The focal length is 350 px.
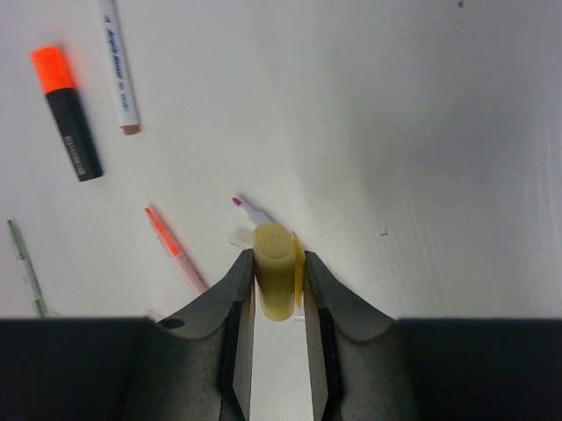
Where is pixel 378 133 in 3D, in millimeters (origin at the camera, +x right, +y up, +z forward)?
(52, 45, 191)

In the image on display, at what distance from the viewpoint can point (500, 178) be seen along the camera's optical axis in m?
0.173

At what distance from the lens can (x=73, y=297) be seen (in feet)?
1.188

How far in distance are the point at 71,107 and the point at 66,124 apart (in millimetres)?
14

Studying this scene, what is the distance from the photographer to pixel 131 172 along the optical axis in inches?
10.90

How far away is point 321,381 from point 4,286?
490 millimetres

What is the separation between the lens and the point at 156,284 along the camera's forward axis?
0.301m

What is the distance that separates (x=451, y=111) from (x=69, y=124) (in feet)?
0.910

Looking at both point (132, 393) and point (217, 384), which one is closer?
point (132, 393)

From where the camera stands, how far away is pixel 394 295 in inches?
8.40

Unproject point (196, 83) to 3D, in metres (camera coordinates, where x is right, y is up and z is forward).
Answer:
(-0.059, 0.088, 0.230)

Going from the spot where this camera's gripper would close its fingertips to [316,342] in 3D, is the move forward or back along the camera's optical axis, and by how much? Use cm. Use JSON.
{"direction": "back", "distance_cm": 5.6}

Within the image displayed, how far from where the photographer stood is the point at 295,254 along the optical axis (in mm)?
132

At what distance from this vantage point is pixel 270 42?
0.202 metres

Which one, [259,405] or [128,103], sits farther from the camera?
[259,405]

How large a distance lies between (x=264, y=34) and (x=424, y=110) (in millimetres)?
102

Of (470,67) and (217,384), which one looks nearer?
(217,384)

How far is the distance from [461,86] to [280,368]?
229 millimetres

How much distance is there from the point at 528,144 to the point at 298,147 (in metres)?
0.120

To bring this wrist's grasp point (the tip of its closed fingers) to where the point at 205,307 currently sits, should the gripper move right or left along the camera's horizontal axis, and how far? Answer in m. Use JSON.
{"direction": "left", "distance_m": 0.018}

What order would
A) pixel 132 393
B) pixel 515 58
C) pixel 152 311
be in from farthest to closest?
pixel 152 311, pixel 515 58, pixel 132 393

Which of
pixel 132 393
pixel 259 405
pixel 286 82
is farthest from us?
pixel 259 405

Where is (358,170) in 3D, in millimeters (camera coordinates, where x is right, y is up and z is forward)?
(43, 26, 201)

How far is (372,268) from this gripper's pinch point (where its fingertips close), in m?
0.088

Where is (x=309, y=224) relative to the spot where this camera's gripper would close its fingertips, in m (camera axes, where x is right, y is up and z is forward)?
(0.018, 0.012, 0.075)

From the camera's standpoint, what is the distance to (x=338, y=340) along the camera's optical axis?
61 mm

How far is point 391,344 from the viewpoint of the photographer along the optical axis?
40 millimetres
